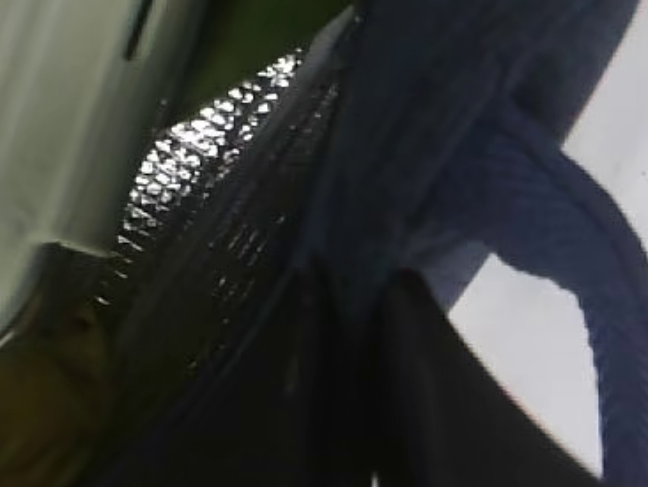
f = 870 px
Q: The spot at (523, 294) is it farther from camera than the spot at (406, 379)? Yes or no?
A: Yes
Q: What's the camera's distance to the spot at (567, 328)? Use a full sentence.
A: From the lens, the spot at (567, 328) is about 283 mm away.
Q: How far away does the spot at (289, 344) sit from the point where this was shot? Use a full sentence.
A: The estimated depth of the spot at (289, 344) from the camera is 98 mm.
